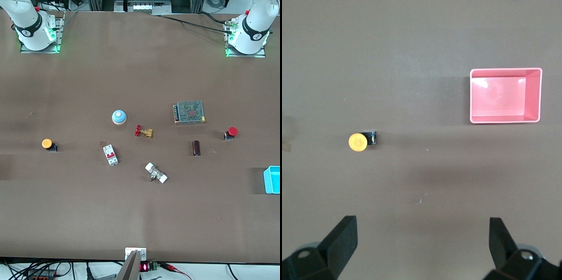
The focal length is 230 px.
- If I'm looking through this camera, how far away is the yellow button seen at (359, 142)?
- Approx. 48.4 centimetres.
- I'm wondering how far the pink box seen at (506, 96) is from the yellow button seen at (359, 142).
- Approx. 34.3 centimetres.
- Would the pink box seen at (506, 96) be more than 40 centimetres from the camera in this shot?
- Yes.
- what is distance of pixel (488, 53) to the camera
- Approx. 50.0 centimetres.
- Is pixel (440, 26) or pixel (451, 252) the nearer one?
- Pixel (440, 26).
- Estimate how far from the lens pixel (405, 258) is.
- Approx. 60.7 centimetres.
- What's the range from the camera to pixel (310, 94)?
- Approx. 55.8 centimetres.
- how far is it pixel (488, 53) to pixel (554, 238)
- Approx. 49.7 centimetres.
